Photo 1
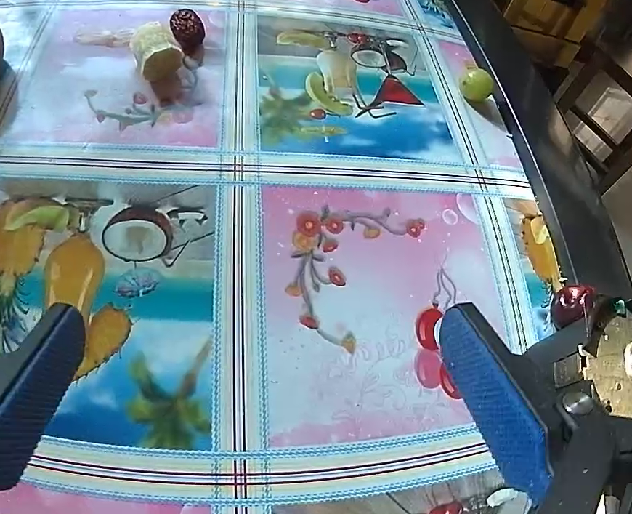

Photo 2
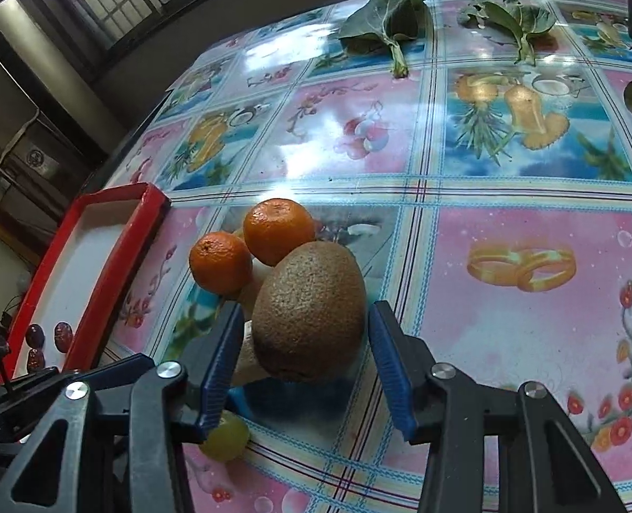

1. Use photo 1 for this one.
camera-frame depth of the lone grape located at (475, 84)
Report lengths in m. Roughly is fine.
The depth is 0.27 m.
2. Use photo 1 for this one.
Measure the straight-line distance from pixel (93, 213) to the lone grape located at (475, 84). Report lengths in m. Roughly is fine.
I get 0.25 m.
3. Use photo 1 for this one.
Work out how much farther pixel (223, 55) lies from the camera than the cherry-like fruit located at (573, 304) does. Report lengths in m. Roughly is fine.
It's 0.05 m deeper.
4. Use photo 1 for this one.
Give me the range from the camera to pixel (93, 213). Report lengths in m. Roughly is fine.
It's 0.20 m away.
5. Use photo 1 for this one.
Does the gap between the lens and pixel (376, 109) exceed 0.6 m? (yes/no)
No.
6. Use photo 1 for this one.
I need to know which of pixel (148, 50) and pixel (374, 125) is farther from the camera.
Pixel (374, 125).
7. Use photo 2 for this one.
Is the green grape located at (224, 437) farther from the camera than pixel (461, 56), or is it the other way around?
Pixel (461, 56).
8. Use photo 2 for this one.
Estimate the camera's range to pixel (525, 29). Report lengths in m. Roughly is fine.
Roughly 0.19 m.
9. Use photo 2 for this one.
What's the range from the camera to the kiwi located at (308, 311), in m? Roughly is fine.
It's about 0.10 m away.
